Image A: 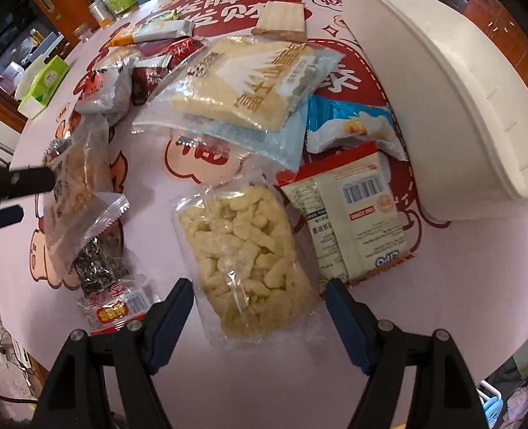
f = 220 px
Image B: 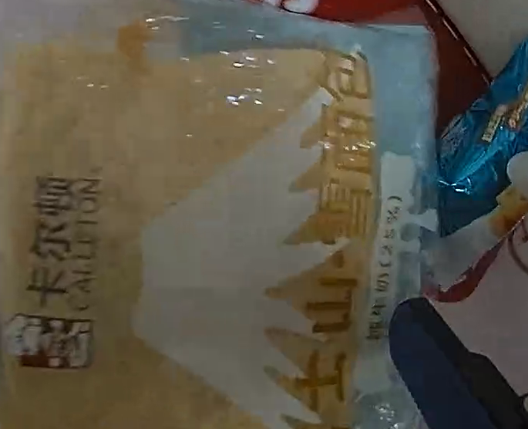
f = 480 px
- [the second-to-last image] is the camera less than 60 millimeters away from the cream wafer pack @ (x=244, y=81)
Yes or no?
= No.
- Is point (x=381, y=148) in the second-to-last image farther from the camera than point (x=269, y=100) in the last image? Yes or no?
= Yes.
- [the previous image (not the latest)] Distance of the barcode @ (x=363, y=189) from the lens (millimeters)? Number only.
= 120
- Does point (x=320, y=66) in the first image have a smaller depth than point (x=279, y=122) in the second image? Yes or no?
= No.
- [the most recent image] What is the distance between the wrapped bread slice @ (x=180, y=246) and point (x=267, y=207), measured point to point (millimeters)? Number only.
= 19
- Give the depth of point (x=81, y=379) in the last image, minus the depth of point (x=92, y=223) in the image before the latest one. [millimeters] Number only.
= -36
